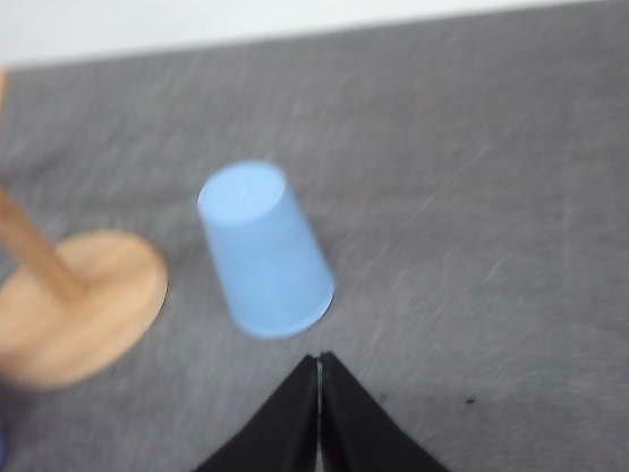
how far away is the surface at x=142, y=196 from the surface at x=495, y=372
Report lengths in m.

0.369 m.

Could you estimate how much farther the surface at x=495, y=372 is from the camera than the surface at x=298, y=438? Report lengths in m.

0.239 m.

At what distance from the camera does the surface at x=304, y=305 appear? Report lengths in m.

0.361 m.

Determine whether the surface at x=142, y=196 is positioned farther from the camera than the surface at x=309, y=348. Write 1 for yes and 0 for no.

1

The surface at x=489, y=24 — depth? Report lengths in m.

0.628 m.

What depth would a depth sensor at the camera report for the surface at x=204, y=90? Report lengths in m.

0.645 m.

